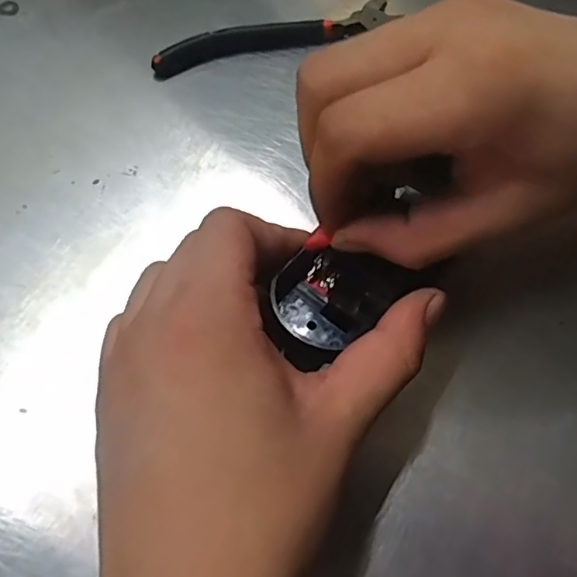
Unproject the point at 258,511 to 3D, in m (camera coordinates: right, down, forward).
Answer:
(-0.007, 0.056, 0.144)

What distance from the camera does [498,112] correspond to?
141mm

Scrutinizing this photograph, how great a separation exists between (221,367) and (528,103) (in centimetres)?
11.2

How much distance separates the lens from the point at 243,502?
0.143m

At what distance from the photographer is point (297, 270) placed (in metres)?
0.219

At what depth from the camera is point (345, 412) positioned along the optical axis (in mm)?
171

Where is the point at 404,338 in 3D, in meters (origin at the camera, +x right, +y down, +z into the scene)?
(0.040, 0.017, 0.185)

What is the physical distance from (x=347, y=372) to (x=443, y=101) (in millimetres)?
90

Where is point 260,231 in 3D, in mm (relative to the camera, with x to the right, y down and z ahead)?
(-10, -21, 196)

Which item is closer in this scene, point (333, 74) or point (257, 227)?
point (333, 74)

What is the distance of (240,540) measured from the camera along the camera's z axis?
140mm

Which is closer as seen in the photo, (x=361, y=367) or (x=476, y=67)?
(x=476, y=67)

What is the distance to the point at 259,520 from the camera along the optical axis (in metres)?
0.143

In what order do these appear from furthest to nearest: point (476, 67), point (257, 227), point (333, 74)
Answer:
point (257, 227) > point (333, 74) > point (476, 67)

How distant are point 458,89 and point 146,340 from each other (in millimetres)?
116

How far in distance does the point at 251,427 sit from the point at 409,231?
8.0 centimetres

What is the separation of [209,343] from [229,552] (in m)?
0.051

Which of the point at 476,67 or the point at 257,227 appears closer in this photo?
the point at 476,67

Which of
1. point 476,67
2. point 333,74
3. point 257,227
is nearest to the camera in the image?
point 476,67

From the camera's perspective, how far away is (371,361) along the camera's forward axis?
0.181 meters

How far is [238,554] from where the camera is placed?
0.457 ft

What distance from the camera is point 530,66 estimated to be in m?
0.137

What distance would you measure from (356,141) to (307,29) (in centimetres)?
17.6
